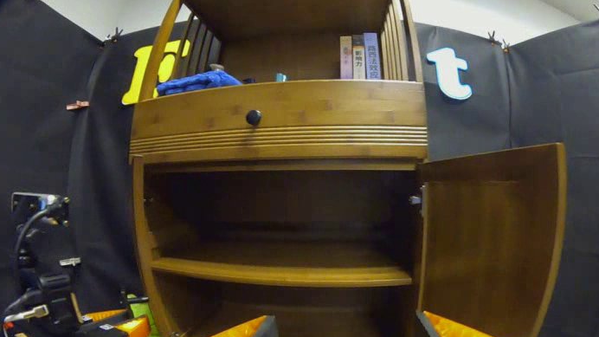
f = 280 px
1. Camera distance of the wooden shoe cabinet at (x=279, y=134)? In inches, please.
Maybe 17.8 in.
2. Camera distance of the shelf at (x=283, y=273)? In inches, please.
Maybe 19.0 in.
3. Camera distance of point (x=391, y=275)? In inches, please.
Maybe 17.2 in.
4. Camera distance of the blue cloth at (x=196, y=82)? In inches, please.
Maybe 20.8 in.
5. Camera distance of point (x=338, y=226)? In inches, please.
Maybe 32.3 in.
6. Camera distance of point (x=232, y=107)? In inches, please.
Maybe 18.4 in.
